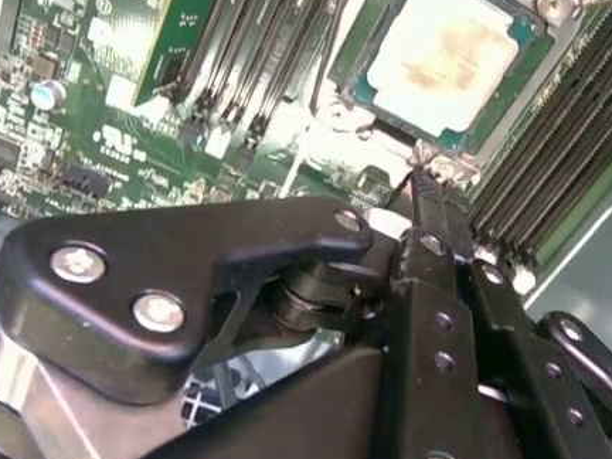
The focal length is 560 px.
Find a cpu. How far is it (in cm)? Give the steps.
Location: (454, 55)
Endpoints: (390, 26), (495, 90)
Apparent size = sqrt((495 - 390)^2 + (90 - 26)^2) = 123 px
Physical size: about 4.4 cm
Distance = focal length * physical size / apparent size = 560 * 4.4 / 123 = 20.0 cm
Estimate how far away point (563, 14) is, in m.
0.19
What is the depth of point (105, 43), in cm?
19.7
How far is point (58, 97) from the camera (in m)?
0.20
